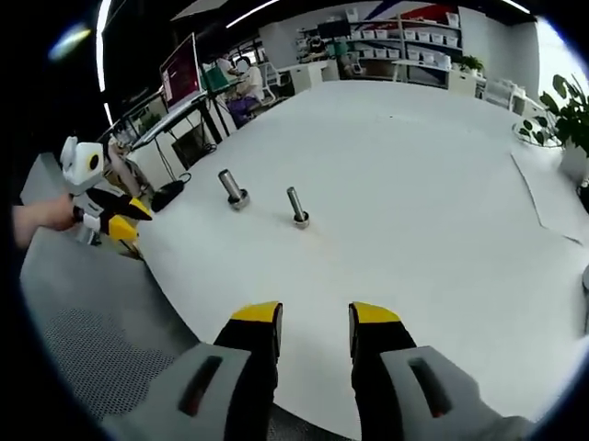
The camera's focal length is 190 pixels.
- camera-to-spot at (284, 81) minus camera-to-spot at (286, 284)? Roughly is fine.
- around 107 inches
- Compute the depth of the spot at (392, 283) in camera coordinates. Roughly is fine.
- around 7 inches
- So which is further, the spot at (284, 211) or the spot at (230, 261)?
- the spot at (284, 211)
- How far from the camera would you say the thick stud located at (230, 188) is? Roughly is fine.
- around 11 inches
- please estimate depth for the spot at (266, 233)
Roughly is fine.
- around 10 inches
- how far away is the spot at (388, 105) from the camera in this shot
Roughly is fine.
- around 19 inches
